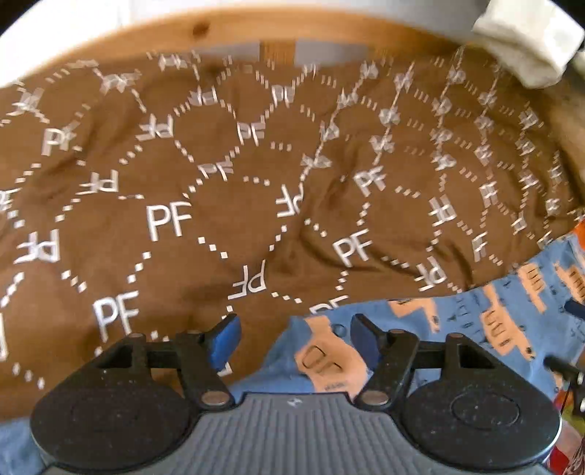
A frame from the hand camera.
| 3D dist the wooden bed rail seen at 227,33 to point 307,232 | 268 mm. |
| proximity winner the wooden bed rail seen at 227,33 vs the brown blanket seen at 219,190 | The brown blanket. |
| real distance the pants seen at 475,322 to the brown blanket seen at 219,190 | 245 mm. |
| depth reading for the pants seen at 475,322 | 201 mm. |
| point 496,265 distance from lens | 229 mm. |
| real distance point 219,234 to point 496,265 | 270 mm. |
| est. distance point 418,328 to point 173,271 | 172 mm. |
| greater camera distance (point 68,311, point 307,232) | Point 307,232. |
